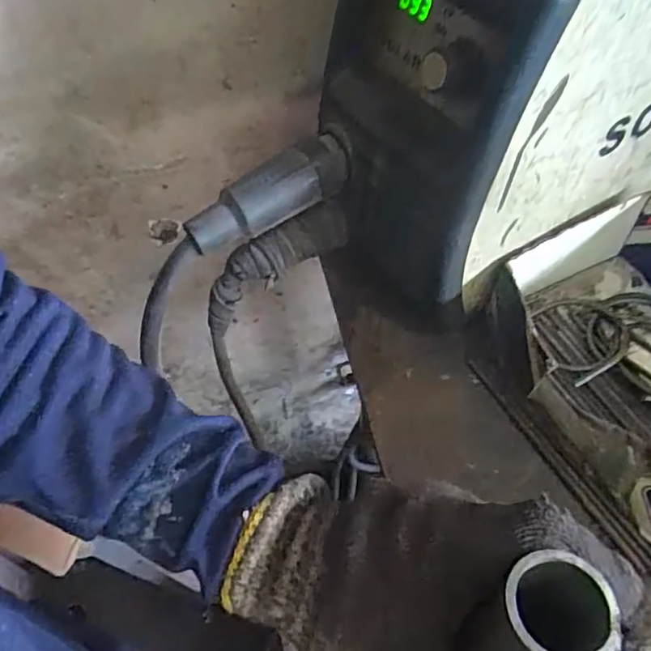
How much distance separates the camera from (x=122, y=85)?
522 mm

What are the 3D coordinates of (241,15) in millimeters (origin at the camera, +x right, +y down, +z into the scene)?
(-69, -253, 505)

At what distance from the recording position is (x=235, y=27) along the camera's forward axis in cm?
51.3

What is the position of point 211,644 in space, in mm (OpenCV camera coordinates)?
(-201, 564, 1094)

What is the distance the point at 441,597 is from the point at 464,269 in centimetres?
18.5

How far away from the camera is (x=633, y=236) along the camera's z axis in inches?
17.04

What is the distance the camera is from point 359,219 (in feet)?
1.286

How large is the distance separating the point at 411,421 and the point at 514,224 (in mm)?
135

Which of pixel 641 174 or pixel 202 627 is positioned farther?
pixel 202 627

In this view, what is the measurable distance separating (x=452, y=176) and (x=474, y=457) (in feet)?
0.543

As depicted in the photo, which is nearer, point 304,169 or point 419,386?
point 304,169

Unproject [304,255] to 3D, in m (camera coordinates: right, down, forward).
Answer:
(-0.014, -0.048, 0.427)

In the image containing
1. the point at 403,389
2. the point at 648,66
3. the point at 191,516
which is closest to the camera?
the point at 191,516

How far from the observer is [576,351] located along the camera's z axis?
408mm

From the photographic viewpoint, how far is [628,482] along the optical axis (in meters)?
0.335

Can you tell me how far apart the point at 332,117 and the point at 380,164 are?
0.151ft

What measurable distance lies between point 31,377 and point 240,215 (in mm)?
144

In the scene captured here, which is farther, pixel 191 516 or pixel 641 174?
pixel 641 174

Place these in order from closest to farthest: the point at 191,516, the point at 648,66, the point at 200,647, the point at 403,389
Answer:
1. the point at 191,516
2. the point at 648,66
3. the point at 403,389
4. the point at 200,647

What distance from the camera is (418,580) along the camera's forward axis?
10.05 inches

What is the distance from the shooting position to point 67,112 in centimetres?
53.6

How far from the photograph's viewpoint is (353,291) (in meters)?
0.436

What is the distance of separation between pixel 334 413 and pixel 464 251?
69.9cm
